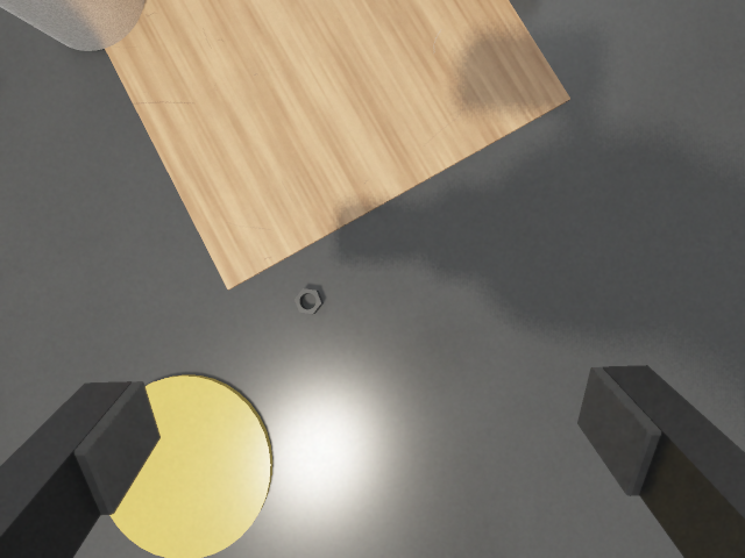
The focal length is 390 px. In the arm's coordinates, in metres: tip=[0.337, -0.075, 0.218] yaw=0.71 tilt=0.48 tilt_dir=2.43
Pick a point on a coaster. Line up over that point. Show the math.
Coaster: pixel (198, 471)
Going straight down, the gripper lands at: (387, 342)
Error right in the picture ≈ -0.104 m
Error up in the picture ≈ -0.065 m
Picture right, in the arm's axes = (cos(yaw), sin(yaw)) = (cos(0.71), sin(0.71)) = (0.758, 0.652)
Picture up, in the arm's axes = (-sin(yaw), cos(yaw)) = (-0.652, 0.758)
Move = error right × picture right + error up × picture up = -0.104 × (0.758, 0.652) + (-0.065) × (-0.652, 0.758) = (-0.036, -0.117) m
Target = tip + move = (0.337, -0.075) + (-0.036, -0.117) = (0.301, -0.192) m
Length of the move = √((-0.036)² + (-0.117)²) = 0.122 m
Lined up already (within 0.02 m)? 0.122 ≥ 0.02, so no
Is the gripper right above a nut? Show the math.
Nut: pixel (300, 298)
Going straight down, the gripper lands at: (387, 342)
Error right in the picture ≈ -0.046 m
Error up in the picture ≈ 0.026 m
Picture right, in the arm's axes = (cos(yaw), sin(yaw)) = (cos(0.71), sin(0.71)) = (0.758, 0.652)
Picture up, in the arm's axes = (-sin(yaw), cos(yaw)) = (-0.652, 0.758)
Move = error right × picture right + error up × picture up = -0.046 × (0.758, 0.652) + 0.026 × (-0.652, 0.758) = (-0.052, -0.010) m
Target = tip + move = (0.337, -0.075) + (-0.052, -0.010) = (0.285, -0.085) m
Length of the move = √((-0.052)² + (-0.010)²) = 0.053 m
Lined up (within 0.02 m)? 0.053 ≥ 0.02, so no
